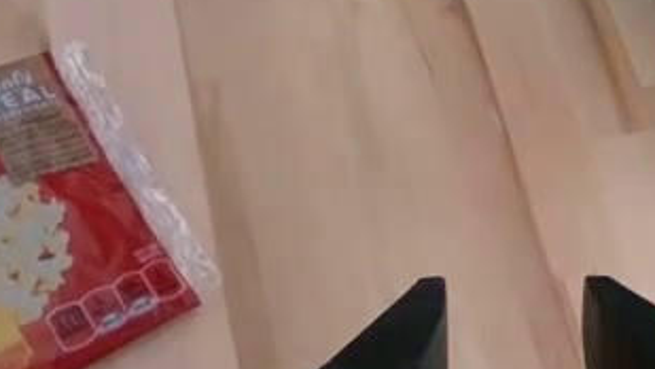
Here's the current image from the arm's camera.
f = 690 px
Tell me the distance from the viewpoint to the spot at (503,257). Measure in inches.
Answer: That's 11.4 inches.
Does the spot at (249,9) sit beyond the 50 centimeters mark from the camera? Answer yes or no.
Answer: no
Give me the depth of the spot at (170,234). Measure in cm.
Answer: It's roughly 25.6 centimeters from the lens.
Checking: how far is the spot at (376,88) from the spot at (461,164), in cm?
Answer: About 5.1 centimeters apart.
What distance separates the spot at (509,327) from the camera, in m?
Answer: It's roughly 0.278 meters from the lens.
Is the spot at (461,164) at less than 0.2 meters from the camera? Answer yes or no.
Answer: no
